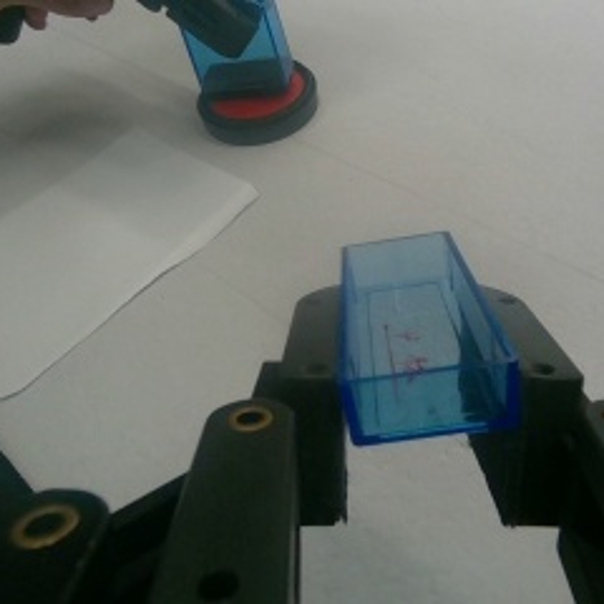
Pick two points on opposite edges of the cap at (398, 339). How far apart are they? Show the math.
Real size ~ 2.5 cm
Edge pixels: (340, 346), (500, 327)
Apparent size = sqrt((500 - 340)**2 + (346 - 327)**2) = 161 px
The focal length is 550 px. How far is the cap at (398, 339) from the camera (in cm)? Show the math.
Distance = focal length * real size / apparent size = 550 * 2.5 / 161 = 8.5 cm
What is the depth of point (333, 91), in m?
0.323
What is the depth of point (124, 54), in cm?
37.7
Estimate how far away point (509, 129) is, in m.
0.285
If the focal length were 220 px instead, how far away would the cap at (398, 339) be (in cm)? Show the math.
Distance = focal length * real size / apparent size = 220 * 2.5 / 161 = 3.4 cm
